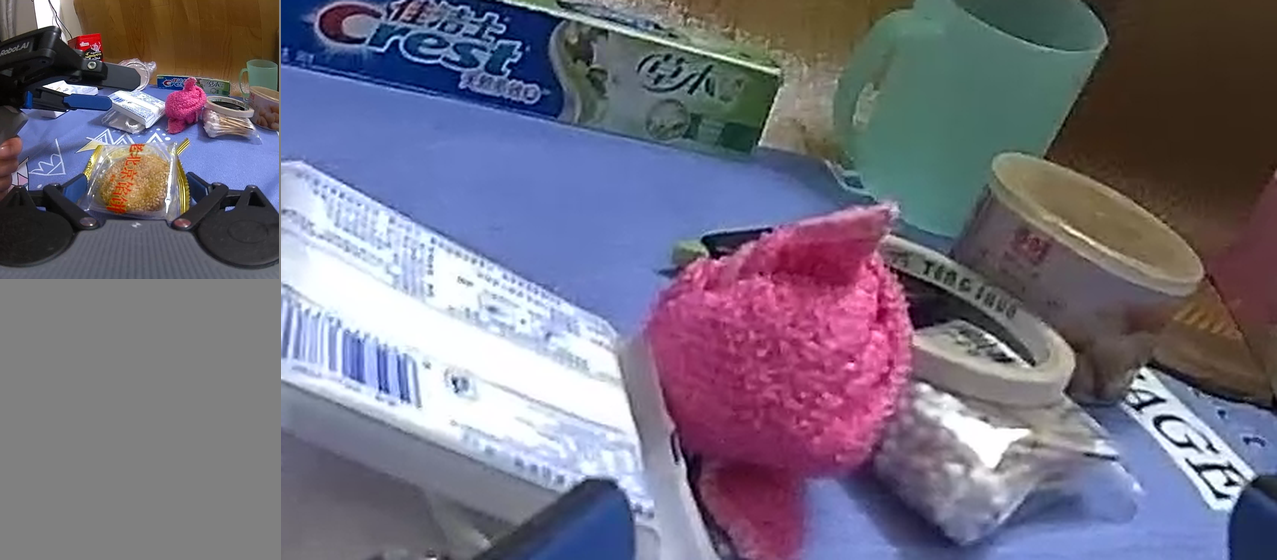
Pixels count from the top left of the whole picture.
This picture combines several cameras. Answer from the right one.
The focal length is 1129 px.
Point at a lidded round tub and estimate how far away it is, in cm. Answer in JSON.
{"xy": [1086, 277], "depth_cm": 35.0}
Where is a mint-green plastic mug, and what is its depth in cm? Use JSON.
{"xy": [973, 95], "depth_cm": 42.3}
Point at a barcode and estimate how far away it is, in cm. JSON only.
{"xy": [342, 346], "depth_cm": 17.1}
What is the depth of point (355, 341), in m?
0.17
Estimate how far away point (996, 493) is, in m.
0.27
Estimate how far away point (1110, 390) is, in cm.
37.1
